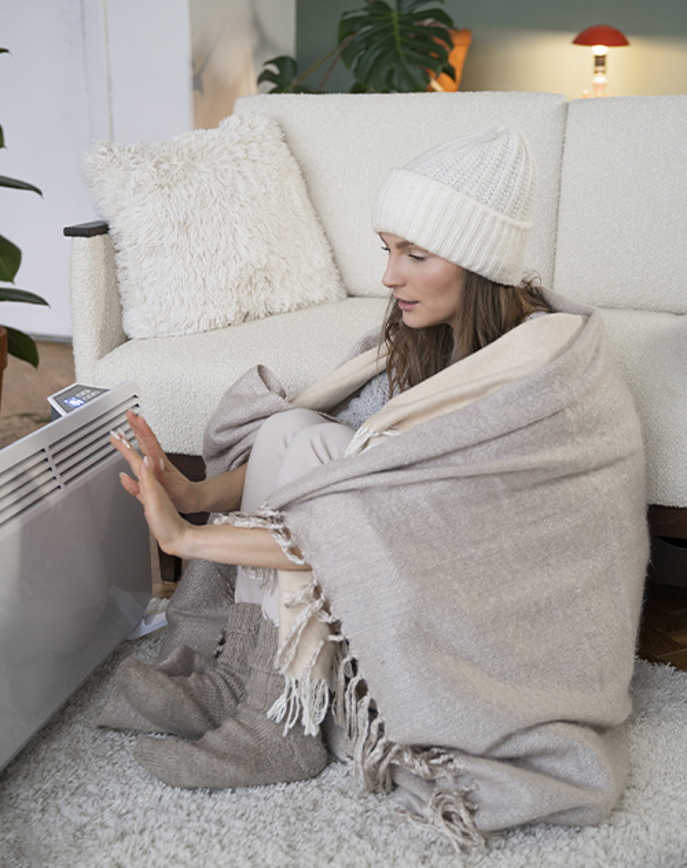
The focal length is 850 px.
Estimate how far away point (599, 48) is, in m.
4.207
